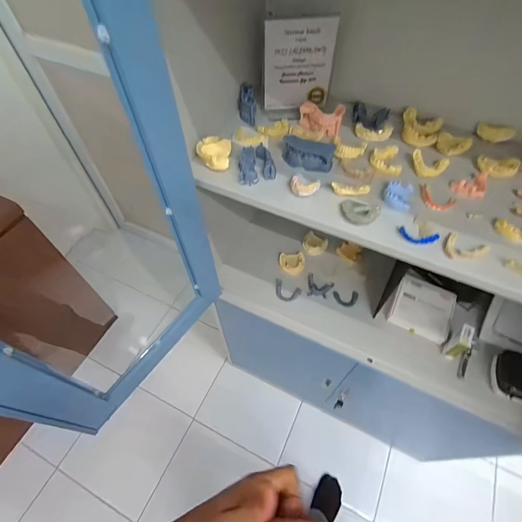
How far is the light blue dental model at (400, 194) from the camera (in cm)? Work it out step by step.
Edges: (382, 196), (413, 196)
True span ≈ 5.1 cm
Apparent span = 413 - 382 = 31 px
Focal length ≈ 320 px
Distance from the camera = focal length * true span / apparent span = 320 * 5.1 / 31 = 52.6 cm
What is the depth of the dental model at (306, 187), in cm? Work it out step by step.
Edges: (289, 185), (320, 185)
True span ≈ 5.3 cm
Apparent span = 320 - 289 = 31 px
Distance from the camera = focal length * true span / apparent span = 320 * 5.3 / 31 = 54.7 cm
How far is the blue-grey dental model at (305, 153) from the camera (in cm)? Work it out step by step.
Edges: (283, 149), (332, 159)
True span ≈ 9.3 cm
Apparent span = sqrt((332 - 283)^2 + (159 - 149)^2) = 50 px
Distance from the camera = focal length * true span / apparent span = 320 * 9.3 / 50 = 59.5 cm
